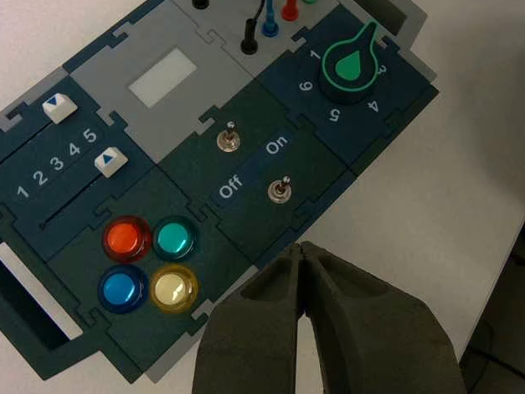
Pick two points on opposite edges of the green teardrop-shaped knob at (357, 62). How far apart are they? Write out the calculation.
Real size ≈ 4.1 cm
Edges: (321, 62), (377, 62)
Size in pixels = 377 − 321 = 56 px
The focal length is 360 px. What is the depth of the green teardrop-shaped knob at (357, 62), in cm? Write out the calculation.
Depth = focal length × real size / size in pixels = 360 × 4.1 / 56 = 26.4 cm
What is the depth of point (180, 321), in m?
0.24
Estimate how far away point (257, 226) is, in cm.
25.8
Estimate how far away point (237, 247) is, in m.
0.25
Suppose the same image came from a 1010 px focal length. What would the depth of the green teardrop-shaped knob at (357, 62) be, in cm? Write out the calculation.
Depth = focal length × real size / size in pixels = 1010 × 4.1 / 56 = 73.9 cm
